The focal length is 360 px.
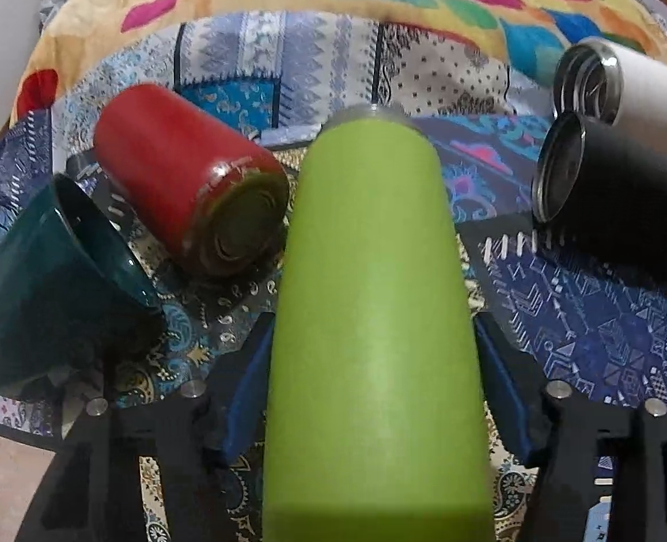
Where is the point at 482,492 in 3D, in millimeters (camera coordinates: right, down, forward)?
(31, 52, 64)

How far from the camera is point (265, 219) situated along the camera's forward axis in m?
0.143

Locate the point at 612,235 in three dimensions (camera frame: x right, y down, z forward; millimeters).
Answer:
(138, -14, 136)

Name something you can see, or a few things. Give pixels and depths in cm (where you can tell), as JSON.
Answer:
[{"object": "white cup", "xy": [636, 99], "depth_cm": 13.8}, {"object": "black cup", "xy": [654, 214], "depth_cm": 11.6}, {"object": "lime-green metal tumbler", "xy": [376, 317], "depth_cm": 8.2}, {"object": "patterned cloth", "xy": [636, 346], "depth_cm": 12.9}, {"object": "dark teal cup", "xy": [54, 290]}, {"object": "red cup", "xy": [186, 185], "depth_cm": 11.7}]

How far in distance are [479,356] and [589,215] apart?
0.097 metres

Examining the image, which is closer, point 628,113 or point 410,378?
point 410,378

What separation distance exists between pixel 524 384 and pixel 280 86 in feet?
1.135

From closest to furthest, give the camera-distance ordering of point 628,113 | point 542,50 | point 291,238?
point 291,238 → point 628,113 → point 542,50

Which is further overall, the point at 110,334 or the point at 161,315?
the point at 161,315

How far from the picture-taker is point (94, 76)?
318 millimetres

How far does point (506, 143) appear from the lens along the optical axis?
0.203m

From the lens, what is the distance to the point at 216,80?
31.1 cm

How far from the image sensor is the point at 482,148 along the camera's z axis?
20.0 centimetres

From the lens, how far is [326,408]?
0.241 ft

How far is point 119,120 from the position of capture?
0.454 ft

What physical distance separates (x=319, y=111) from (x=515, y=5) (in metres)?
0.468

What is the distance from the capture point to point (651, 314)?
0.449 feet

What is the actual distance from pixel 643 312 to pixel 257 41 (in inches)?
15.57
